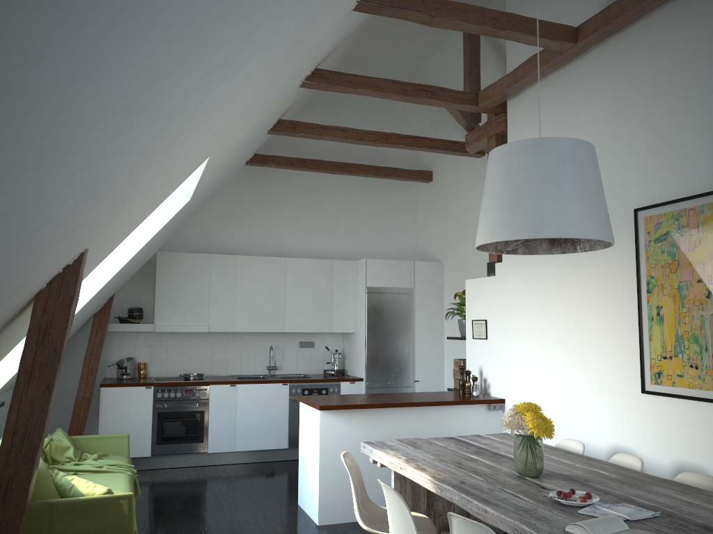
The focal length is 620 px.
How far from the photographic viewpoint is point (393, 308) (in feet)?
24.8

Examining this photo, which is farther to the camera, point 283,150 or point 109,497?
point 283,150

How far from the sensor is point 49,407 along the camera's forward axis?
258 cm

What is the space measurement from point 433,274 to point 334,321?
139 centimetres

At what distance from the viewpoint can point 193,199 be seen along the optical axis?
17.9ft

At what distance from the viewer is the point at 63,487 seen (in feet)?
11.4

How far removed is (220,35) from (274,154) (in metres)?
6.40

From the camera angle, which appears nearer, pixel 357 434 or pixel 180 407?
pixel 357 434

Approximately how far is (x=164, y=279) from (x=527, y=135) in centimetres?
422

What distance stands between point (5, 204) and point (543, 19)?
4761mm

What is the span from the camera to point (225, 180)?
281 inches

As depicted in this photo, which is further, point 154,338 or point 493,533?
point 154,338

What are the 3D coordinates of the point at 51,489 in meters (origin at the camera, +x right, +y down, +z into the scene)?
(-1.67, 1.22, 3.39)

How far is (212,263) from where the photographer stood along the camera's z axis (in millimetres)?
7190

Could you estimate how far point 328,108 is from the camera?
329 inches

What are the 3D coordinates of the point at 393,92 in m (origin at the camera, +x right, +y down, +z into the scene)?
(0.32, -1.48, 5.22)

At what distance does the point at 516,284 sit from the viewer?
5.26 meters

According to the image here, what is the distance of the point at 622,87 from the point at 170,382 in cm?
519

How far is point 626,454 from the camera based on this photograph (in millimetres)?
3621

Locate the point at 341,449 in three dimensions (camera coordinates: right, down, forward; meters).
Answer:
(-0.12, 1.44, 4.87)

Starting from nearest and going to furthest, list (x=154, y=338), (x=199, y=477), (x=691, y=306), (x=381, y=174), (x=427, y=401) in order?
1. (x=691, y=306)
2. (x=427, y=401)
3. (x=199, y=477)
4. (x=154, y=338)
5. (x=381, y=174)

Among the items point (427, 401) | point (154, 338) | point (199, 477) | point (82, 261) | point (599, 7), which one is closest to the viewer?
point (82, 261)

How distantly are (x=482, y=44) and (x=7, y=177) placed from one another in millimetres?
6215
